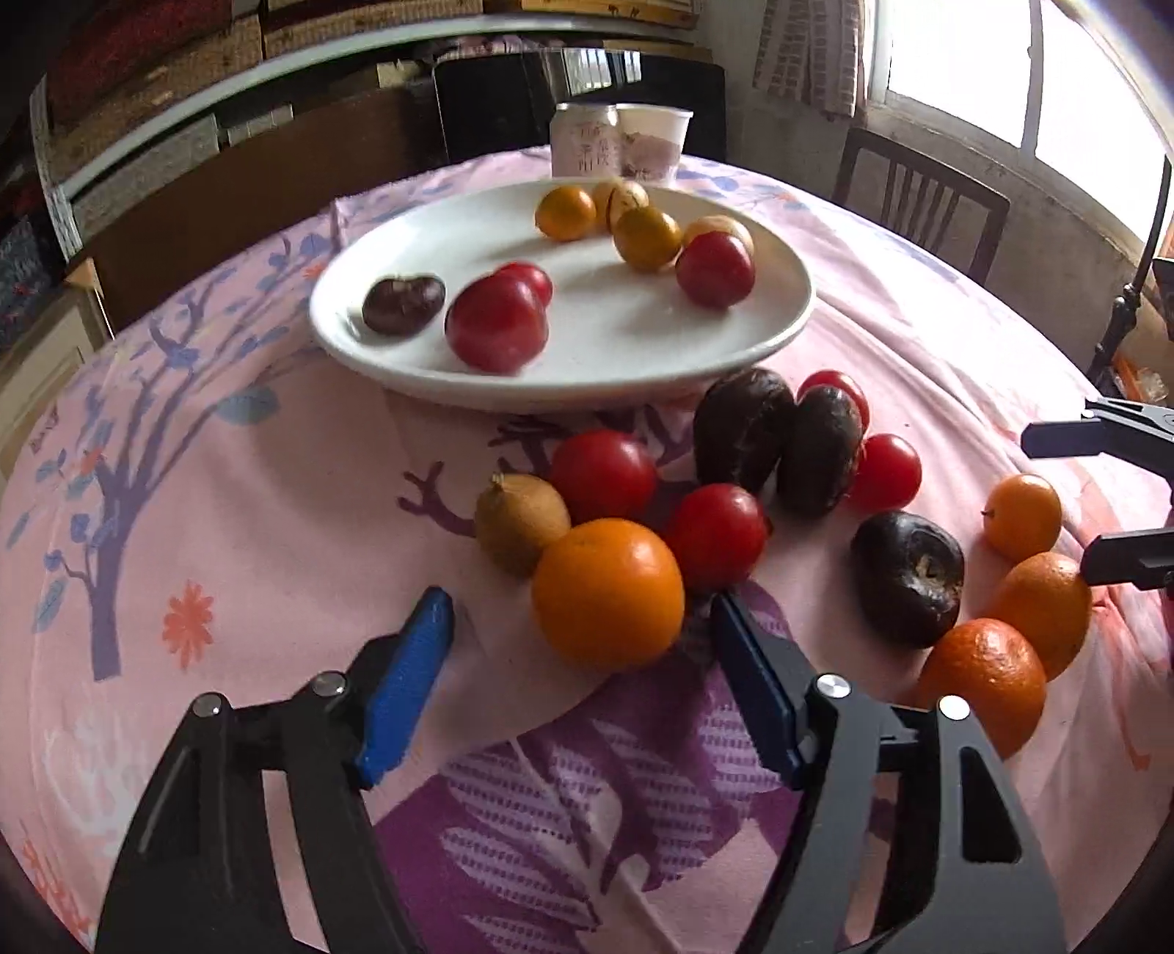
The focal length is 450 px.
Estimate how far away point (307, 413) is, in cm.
17.4
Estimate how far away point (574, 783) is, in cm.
9.5
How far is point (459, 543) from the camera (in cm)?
13.7
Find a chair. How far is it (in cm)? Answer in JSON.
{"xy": [917, 205], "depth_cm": 55.8}
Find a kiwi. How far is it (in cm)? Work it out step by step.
Location: (519, 522)
Endpoints: (488, 554), (548, 482)
Size in the image = √((548 − 488)² + (554 − 482)²) = 94 px
True size ≈ 2.5 cm
Depth = focal length × true size / size in the image = 450 × 2.5 / 94 = 12.0 cm
